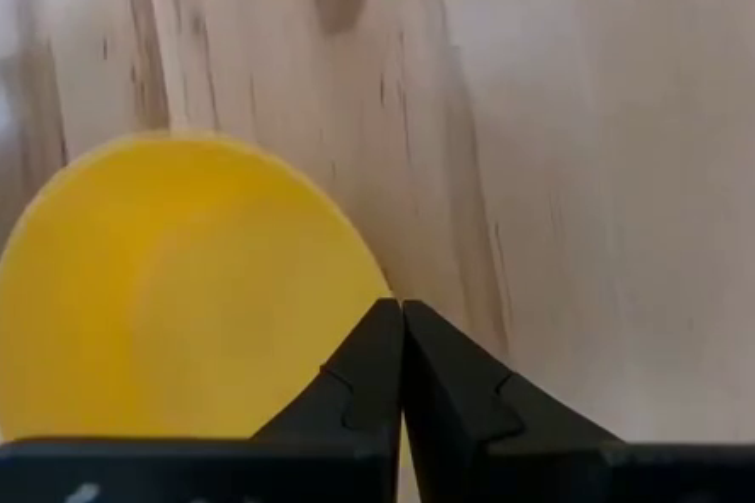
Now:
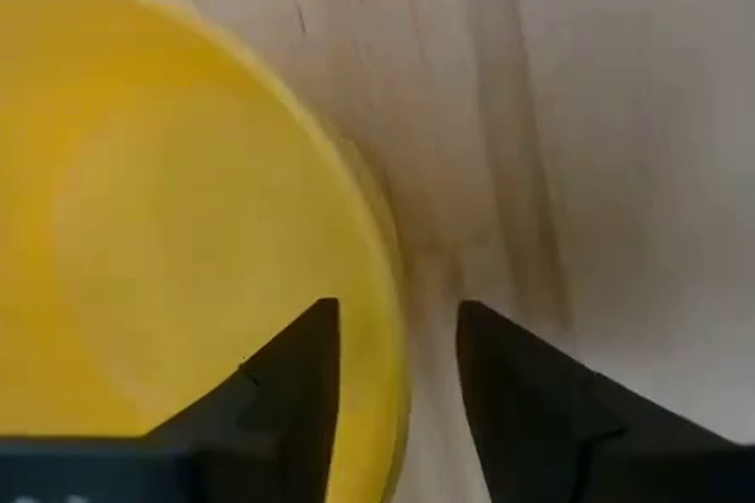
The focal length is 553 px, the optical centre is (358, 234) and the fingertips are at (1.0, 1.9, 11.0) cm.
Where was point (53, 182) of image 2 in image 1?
[139, 275]
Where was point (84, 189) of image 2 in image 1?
[161, 281]
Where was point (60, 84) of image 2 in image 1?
[163, 209]
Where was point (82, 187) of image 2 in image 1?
[160, 279]
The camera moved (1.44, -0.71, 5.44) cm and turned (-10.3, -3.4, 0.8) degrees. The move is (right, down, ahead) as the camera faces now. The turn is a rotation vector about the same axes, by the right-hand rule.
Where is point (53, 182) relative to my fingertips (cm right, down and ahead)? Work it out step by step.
In image 1: (139, 275)
Lens distortion: small
Without the rotation = (139, 275) rotated by (10.3, 3.4, -0.8) degrees = (176, 178)
Parallax in x = 176 - 53 = 123 px
Pixels from centre = 176 - 358 = -182 px
Depth = (focal length · move right - pixels from centre · move ahead) / parallax = (553 · 1.44 - (-182) · 5.44) / 123 = (796.32 - (-990.08)) / 123 = 1786.4 / 123 = 14.5 cm
Right of the camera = (x - centre x) · depth / focal length = (53 - 358) · 14.5 / 553 = -8.0 cm
Down from the camera = (y - centre y) · depth / focal length = (182 - 234) · 14.5 / 553 = -1.4 cm
Offset = (right, down, depth) - fingertips = (-8.0, -1.4, 14.5) - (1.0, 1.9, 11.0) = (-9.0, -3.3, 3.5) cm
Between the fingers? no
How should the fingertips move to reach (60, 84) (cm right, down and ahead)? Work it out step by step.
In image 1: (163, 209)
Lens distortion: small
Without the rotation = (163, 209) rotated by (10.3, 3.4, -0.8) degrees = (194, 111)
Parallax in x = 194 - 60 = 134 px
Pixels from centre = 194 - 358 = -164 px
Depth = (focal length · move right - pixels from centre · move ahead) / parallax = (553 · 1.44 - (-164) · 5.44) / 134 = (796.32 - (-892.16)) / 134 = 1688.48 / 134 = 12.6 cm
Right of the camera = (x - centre x) · depth / focal length = (60 - 358) · 12.6 / 553 = -6.8 cm
Down from the camera = (y - centre y) · depth / focal length = (84 - 234) · 12.6 / 553 = -3.4 cm
Offset = (right, down, depth) - fingertips = (-6.8, -3.4, 12.6) - (1.0, 1.9, 11.0) = (-7.8, -5.3, 1.6) cm
Between the fingers? no
